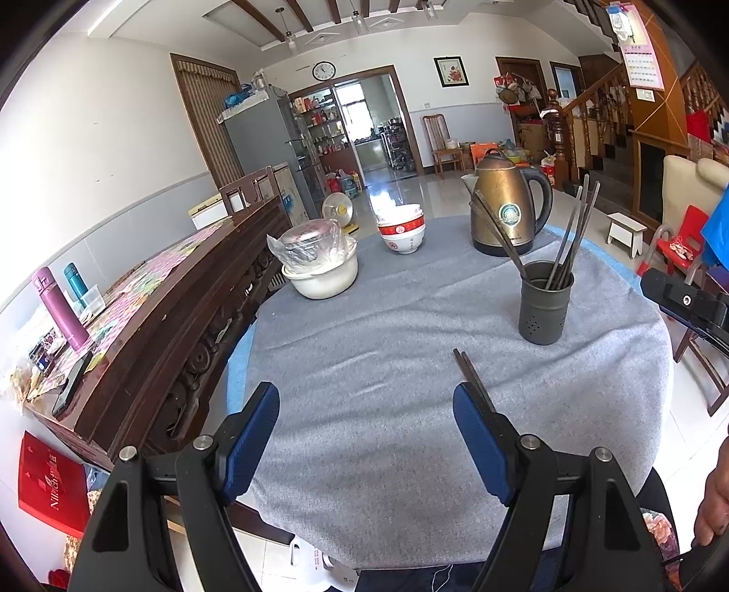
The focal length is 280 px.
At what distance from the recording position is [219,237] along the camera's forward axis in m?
0.64

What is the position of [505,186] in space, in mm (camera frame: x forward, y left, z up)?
(484, -294, 263)

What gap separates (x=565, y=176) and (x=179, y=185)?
3.81 meters

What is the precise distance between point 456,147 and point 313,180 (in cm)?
243.4

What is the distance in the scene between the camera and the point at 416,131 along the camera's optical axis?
385.1cm

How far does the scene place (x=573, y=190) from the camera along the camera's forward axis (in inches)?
85.64

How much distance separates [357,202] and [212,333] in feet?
11.88

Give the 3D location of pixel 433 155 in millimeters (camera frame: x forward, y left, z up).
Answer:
(3992, -1150, 2612)

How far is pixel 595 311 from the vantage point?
0.36 metres

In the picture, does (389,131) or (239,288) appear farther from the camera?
(389,131)

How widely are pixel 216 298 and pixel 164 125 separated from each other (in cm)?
209.2

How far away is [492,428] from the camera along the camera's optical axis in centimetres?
7.9

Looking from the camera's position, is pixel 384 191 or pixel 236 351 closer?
pixel 236 351

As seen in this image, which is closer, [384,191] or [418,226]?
[418,226]

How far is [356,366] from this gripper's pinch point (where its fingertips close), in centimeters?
30.8

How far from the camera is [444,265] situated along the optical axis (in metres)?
0.60

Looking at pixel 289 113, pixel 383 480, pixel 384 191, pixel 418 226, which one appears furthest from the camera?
pixel 384 191

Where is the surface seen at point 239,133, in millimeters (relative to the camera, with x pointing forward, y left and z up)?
(2307, 1315, 1912)

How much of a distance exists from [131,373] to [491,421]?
0.45 metres

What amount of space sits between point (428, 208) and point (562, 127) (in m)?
1.91

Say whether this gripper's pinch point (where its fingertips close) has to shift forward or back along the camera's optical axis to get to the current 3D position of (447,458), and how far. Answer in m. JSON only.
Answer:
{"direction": "forward", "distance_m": 0.144}

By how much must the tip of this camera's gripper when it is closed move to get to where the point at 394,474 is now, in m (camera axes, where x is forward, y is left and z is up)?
(0.144, -0.035, -0.145)

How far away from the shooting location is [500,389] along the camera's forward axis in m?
0.32

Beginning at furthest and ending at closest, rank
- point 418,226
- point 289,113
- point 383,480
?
point 289,113, point 418,226, point 383,480

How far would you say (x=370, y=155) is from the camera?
4443 mm

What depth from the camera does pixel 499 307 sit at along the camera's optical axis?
1.452 feet

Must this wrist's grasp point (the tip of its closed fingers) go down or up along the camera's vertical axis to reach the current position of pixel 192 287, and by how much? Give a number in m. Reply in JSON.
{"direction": "up", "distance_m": 0.086}
